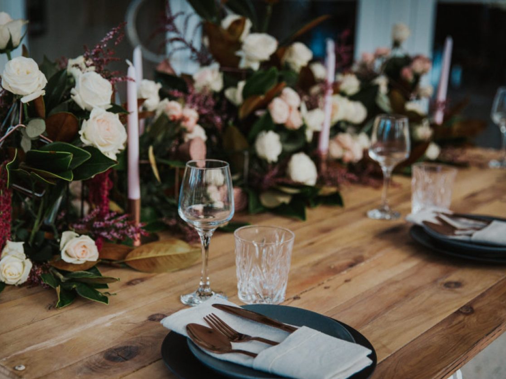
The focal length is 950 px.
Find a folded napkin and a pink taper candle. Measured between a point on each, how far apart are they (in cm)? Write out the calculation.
Folded napkin: at (285, 355), depth ≈ 111.5 cm
Pink taper candle: at (328, 98), depth ≈ 193.7 cm
Gap in the image plane ≈ 41.3 cm
Depth gap = 193.7 − 111.5 = 82.2 cm
Distance = √(gap in the image plane² + depth gap²) = √(41.3² + 82.2²) = 92.0 cm
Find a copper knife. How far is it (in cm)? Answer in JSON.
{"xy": [254, 317], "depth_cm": 120.0}
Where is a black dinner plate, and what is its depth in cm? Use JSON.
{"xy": [279, 316], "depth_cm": 124.5}
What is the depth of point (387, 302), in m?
1.378
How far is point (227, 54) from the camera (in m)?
1.862
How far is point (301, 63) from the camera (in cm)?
194.6
